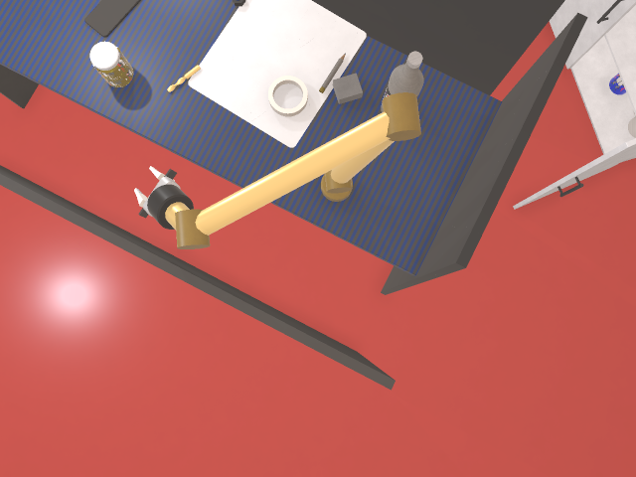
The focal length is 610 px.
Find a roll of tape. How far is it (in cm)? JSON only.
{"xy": [292, 81], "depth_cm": 153.8}
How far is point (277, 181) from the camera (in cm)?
105.1
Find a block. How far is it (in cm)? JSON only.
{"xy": [347, 88], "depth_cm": 151.7}
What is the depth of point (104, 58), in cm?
143.6
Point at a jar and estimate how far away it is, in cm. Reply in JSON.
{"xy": [111, 64], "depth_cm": 143.4}
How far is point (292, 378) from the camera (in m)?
2.218
